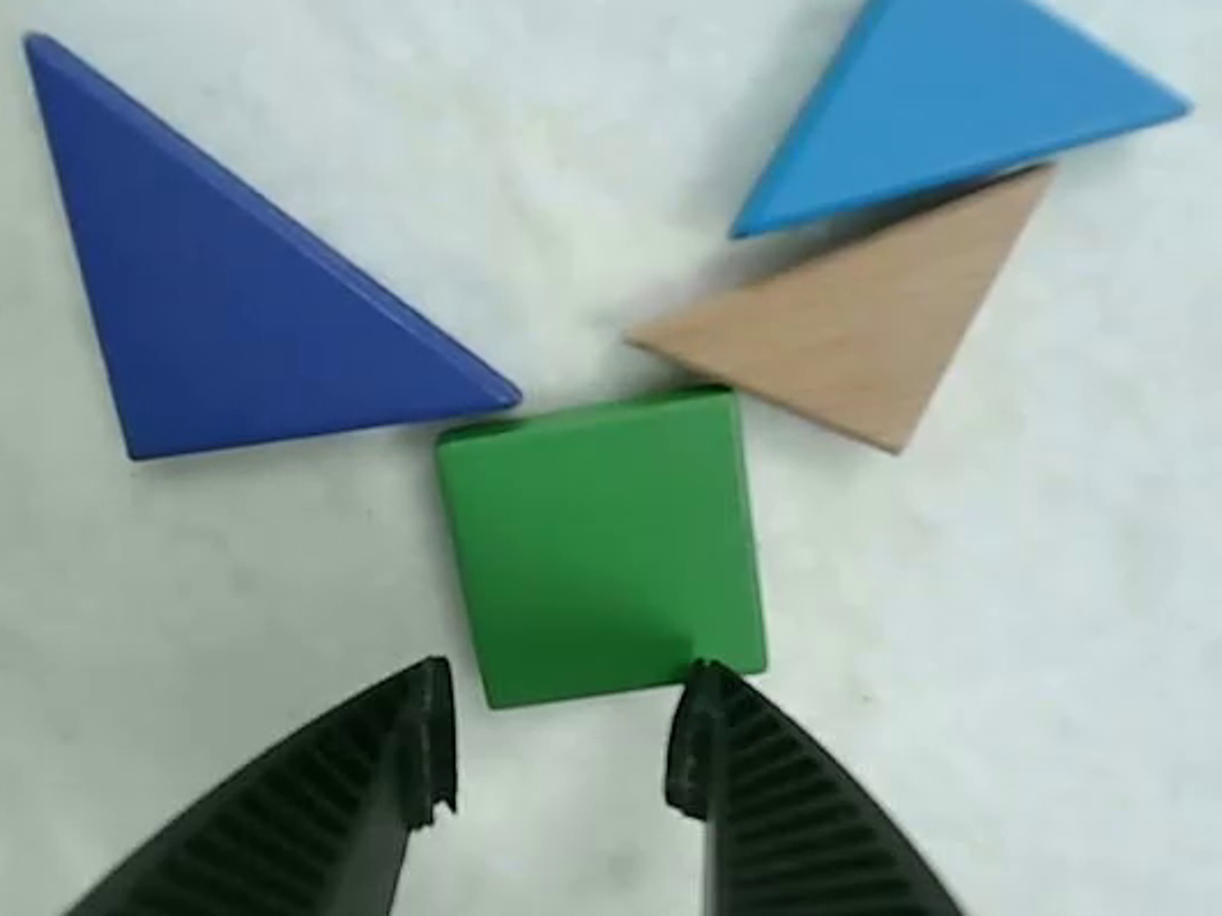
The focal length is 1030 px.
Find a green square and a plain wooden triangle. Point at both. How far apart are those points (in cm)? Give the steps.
Green square: pixel (601, 537), depth ≈ 12.2 cm
Plain wooden triangle: pixel (854, 318), depth ≈ 11.2 cm
Difference in the image plane ≈ 3.6 cm
Depth difference = 12.2 - 11.2 = 1.0 cm
Distance = sqrt(difference in the image plane^2 + depth difference^2) = sqrt(3.6^2 + 1.0^2) = 3.7 cm
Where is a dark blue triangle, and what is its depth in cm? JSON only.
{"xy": [235, 295], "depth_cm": 11.6}
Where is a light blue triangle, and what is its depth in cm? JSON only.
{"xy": [946, 90], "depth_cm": 10.3}
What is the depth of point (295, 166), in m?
0.120
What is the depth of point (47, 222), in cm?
12.4
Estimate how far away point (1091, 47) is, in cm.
10.2
